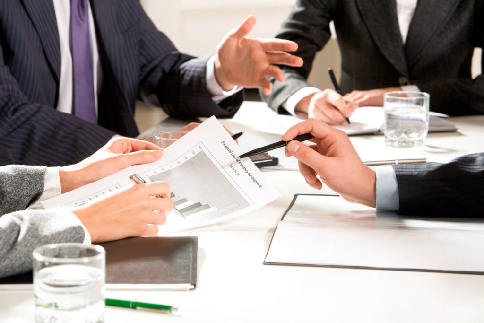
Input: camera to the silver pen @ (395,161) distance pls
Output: ~1.25 meters
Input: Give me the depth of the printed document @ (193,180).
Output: ~1.06 meters
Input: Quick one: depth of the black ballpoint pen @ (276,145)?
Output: ~1.08 meters
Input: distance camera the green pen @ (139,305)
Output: ~0.83 meters
